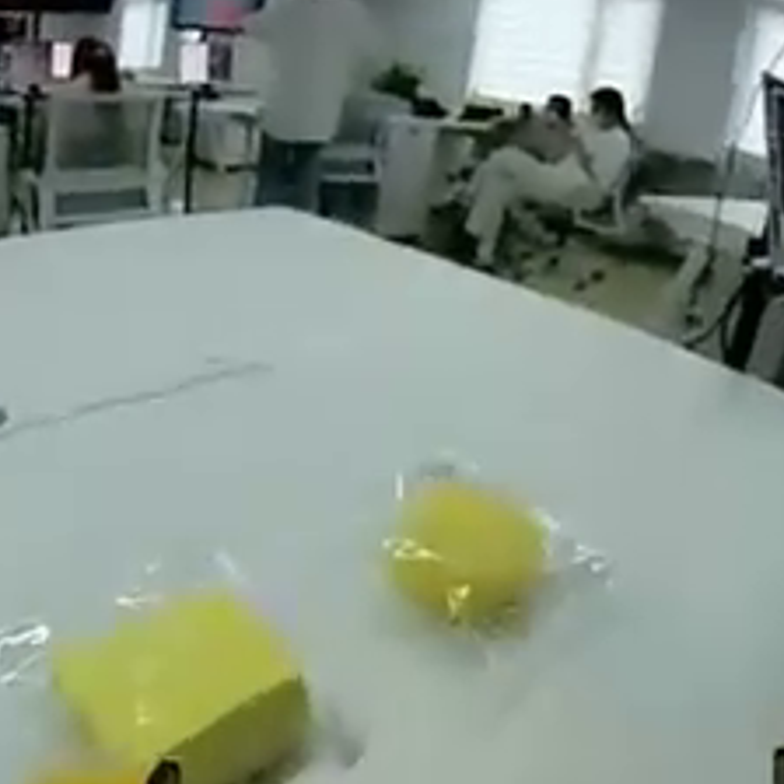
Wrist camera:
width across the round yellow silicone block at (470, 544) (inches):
3.1
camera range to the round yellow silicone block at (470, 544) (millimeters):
378
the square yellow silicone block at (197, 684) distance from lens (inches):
10.1
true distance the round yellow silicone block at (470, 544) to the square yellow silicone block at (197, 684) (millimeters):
163
